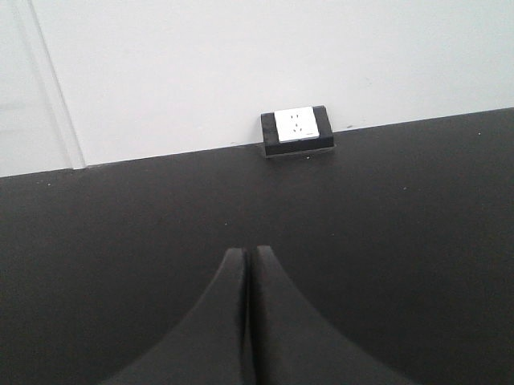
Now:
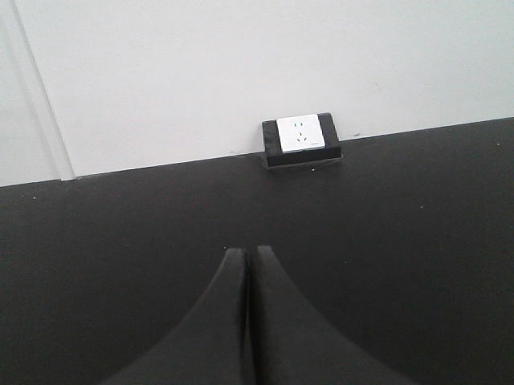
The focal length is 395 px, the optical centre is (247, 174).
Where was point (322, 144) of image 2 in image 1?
[316, 135]
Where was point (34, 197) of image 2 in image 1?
[48, 184]
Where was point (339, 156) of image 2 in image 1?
[332, 145]
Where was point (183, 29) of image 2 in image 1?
[187, 27]
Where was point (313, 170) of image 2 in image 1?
[308, 158]
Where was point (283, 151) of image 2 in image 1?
[280, 141]
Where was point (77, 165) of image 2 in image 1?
[88, 155]
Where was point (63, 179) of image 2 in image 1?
[75, 168]
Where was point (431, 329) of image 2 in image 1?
[404, 288]
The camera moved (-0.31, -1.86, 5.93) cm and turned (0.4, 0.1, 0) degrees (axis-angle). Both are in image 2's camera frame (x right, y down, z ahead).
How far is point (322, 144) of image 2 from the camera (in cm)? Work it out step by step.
Match in image 1: (316, 135)
Lens distortion: small
Without the rotation = (316, 135) rotated by (-0.4, -0.1, 0) degrees = (315, 138)
Parallax in x = 315 - 322 = -7 px, too small to triangulate
Depth by eye ≈ 77.6 cm
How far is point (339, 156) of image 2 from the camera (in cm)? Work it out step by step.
Match in image 1: (332, 145)
Lens distortion: small
Without the rotation = (332, 145) rotated by (-0.4, -0.1, 0) degrees = (331, 148)
Parallax in x = 331 - 339 = -8 px, too small to triangulate
Depth by eye ≈ 77.9 cm
